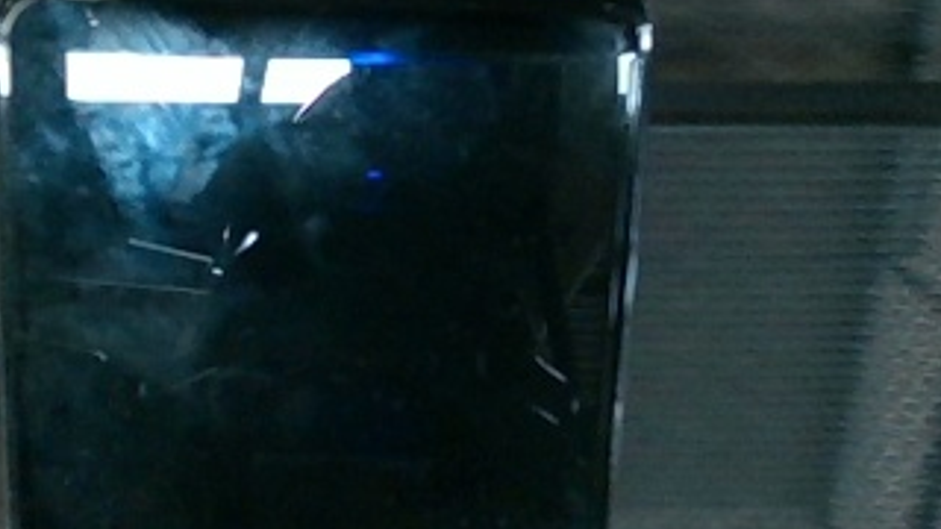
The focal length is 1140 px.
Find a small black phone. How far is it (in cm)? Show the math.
Position in the image: (313, 213)
Edge pixels: (14, 453), (607, 461)
Size in pixels = √((607 − 14)² + (461 − 453)²) = 593 px
Physical size ≈ 6.8 cm
Depth = focal length × physical size / size in pixels = 1140 × 6.8 / 593 = 13.1 cm
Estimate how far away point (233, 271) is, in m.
0.13
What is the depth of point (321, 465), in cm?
13.0
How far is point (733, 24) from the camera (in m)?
0.32
